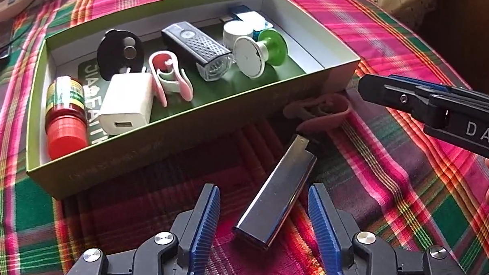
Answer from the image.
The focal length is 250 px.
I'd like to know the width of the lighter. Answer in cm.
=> 2.0 cm.
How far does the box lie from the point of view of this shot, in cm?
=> 14.1 cm.
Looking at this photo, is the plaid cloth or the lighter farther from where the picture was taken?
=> The plaid cloth.
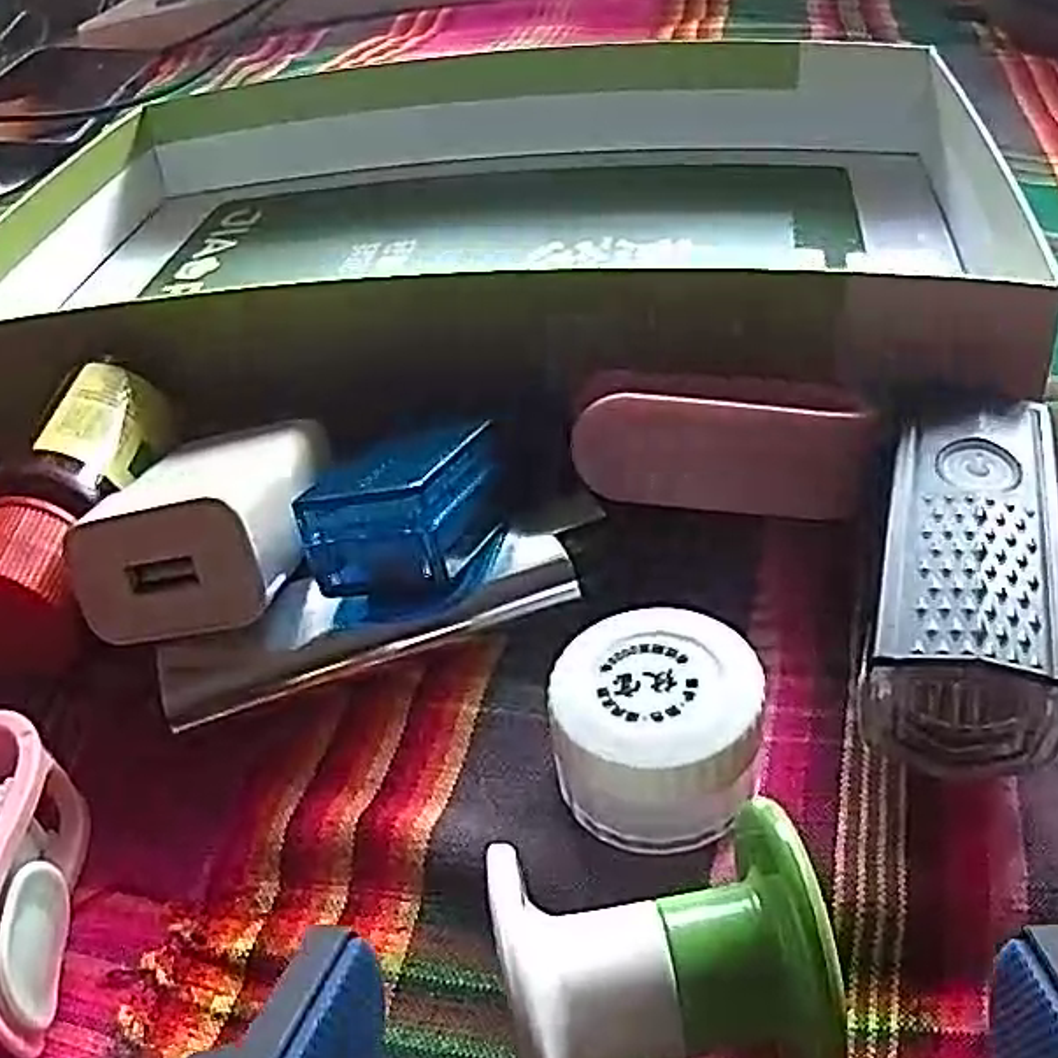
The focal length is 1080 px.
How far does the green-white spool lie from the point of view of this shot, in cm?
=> 9.9 cm.
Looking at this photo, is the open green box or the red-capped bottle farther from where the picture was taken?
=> The open green box.
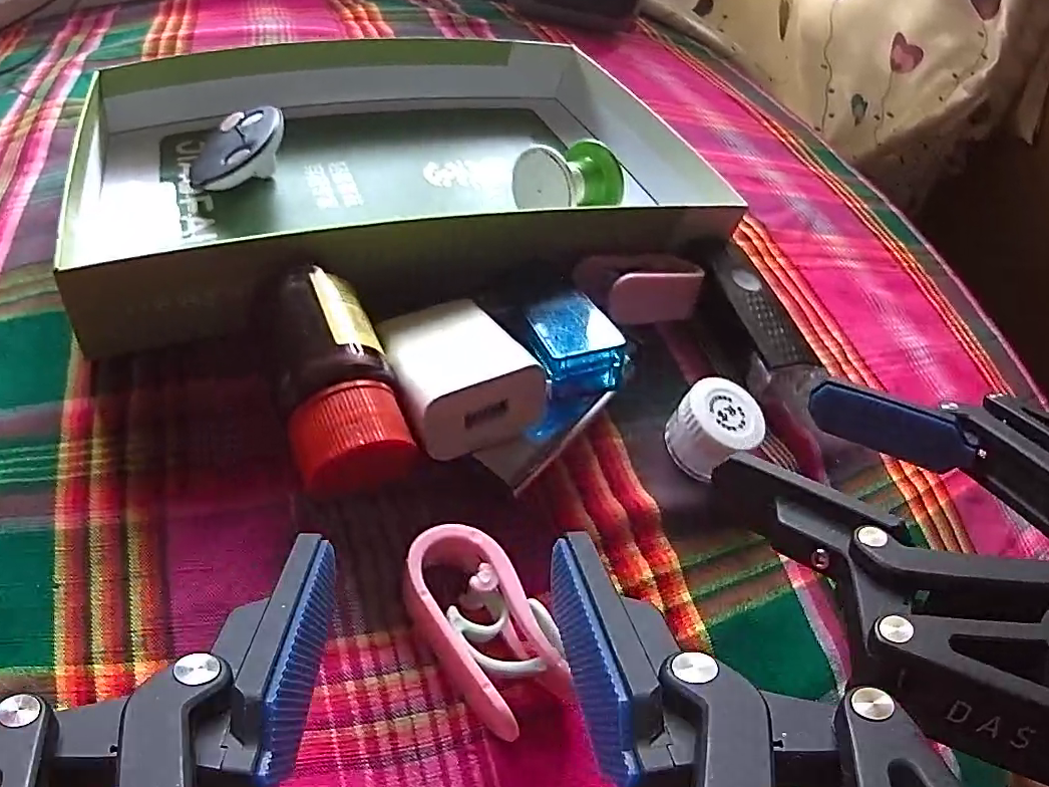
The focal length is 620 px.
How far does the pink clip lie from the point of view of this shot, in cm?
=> 12.2 cm.
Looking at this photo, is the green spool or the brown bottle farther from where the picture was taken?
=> The green spool.
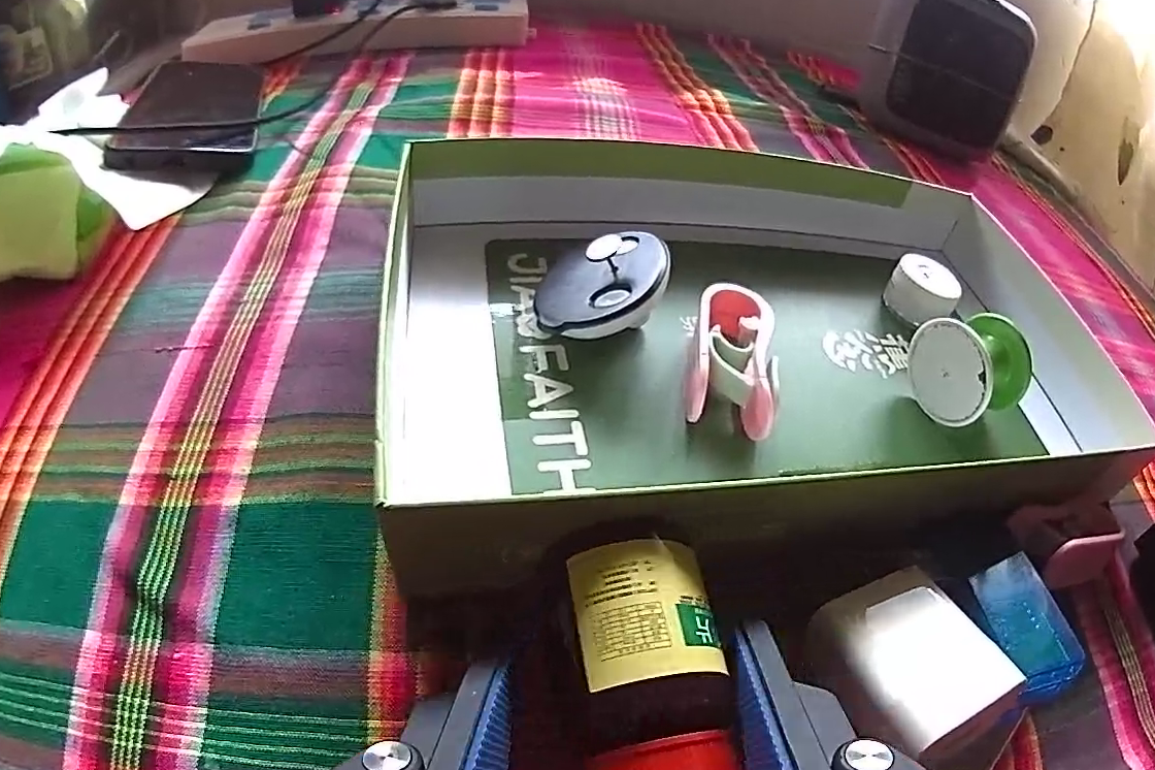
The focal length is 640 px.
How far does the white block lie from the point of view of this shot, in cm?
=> 10.8 cm.
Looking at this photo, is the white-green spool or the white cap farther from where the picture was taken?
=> The white cap.
